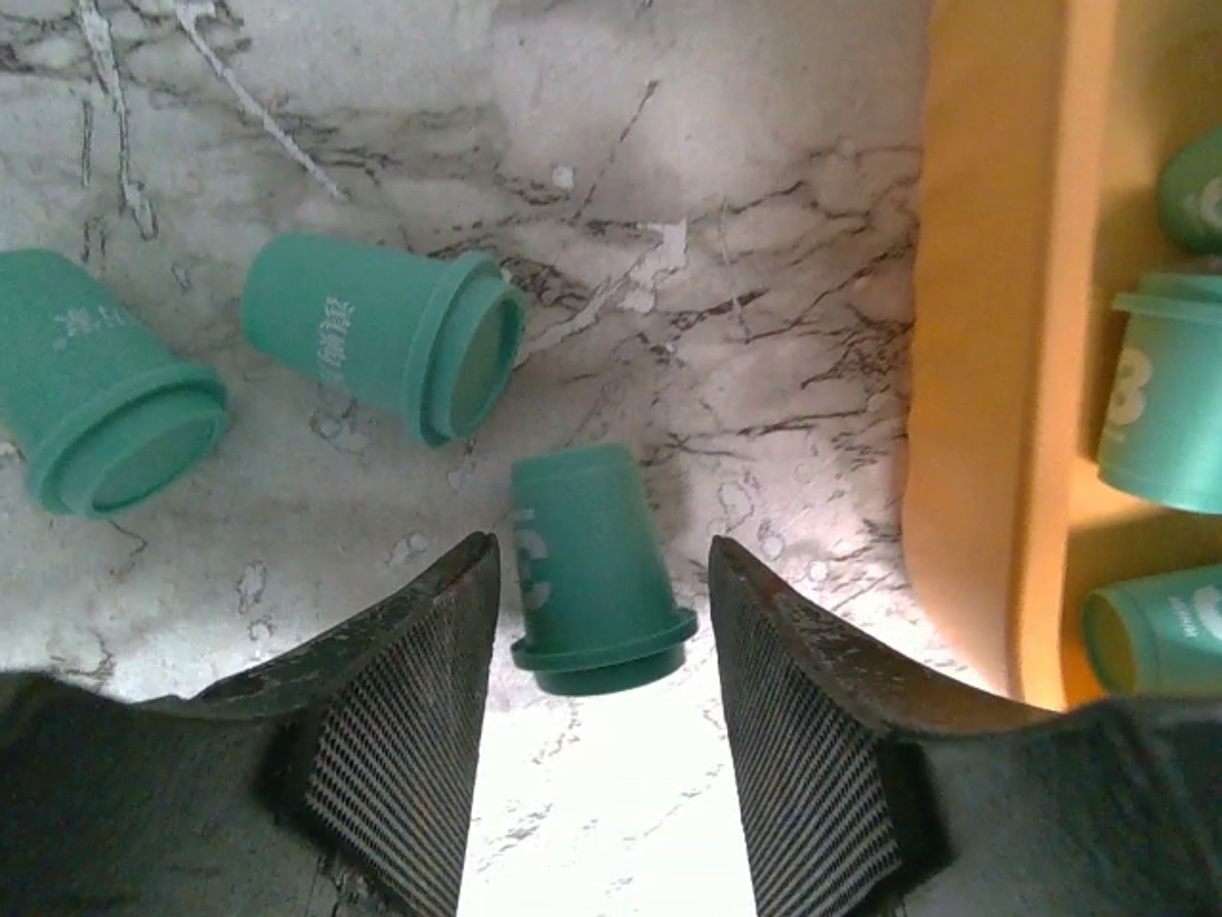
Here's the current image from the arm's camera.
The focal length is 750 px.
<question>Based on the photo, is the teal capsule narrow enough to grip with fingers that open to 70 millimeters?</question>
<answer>yes</answer>
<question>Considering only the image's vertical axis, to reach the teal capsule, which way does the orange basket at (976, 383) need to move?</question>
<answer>down</answer>
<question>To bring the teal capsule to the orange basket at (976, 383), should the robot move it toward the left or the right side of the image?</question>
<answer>right</answer>
